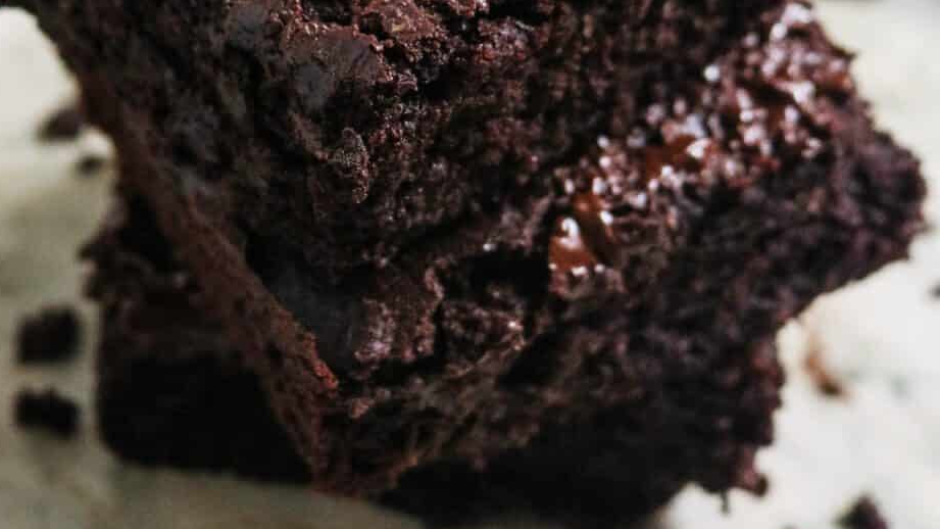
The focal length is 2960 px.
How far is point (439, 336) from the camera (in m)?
0.262
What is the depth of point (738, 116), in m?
0.276
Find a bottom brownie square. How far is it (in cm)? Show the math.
Position in the image: (524, 314)
Edges: (105, 431), (921, 203)
Size in the image = √((921 − 105)² + (431 − 203)²) = 847 px
Actual size ≈ 7.9 cm
Distance = focal length × actual size / size in the image = 2960 × 7.9 / 847 = 27.6 cm
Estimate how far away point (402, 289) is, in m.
0.260
